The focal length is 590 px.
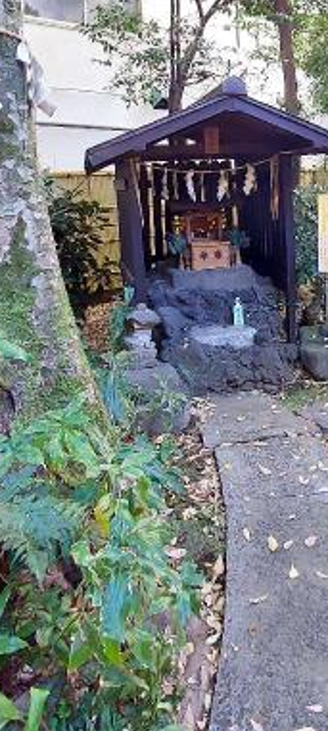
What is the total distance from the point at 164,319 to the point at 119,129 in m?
7.06

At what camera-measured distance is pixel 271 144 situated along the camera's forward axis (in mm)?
5655

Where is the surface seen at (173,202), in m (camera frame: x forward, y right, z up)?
(6.56, 0.10, 1.87)

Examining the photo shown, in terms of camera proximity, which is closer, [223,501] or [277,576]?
[277,576]

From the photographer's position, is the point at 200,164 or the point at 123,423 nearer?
the point at 123,423

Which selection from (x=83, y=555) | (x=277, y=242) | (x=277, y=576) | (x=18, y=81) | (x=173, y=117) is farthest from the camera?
(x=277, y=242)

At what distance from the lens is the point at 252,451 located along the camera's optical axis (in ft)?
13.4

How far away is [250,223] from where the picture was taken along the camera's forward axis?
7028 mm

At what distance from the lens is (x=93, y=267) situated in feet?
24.6

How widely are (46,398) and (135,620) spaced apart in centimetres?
80

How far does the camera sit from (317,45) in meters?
9.12

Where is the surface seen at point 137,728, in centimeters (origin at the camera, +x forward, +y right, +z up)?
(169, -6, -88)

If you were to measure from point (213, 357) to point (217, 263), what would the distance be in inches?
49.8

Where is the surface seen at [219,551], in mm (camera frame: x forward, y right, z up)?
(3121, 282, -878)

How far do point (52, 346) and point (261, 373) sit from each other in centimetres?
359

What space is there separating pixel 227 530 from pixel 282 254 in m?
3.46

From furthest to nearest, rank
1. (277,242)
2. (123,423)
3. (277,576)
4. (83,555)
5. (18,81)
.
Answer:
(277,242)
(123,423)
(277,576)
(18,81)
(83,555)

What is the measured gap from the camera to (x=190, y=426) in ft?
15.2

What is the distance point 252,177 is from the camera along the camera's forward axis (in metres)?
5.95

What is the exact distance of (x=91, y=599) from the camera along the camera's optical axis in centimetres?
148

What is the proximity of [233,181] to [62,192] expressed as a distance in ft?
8.00

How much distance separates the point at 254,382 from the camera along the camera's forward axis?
5522mm

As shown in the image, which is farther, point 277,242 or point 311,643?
point 277,242
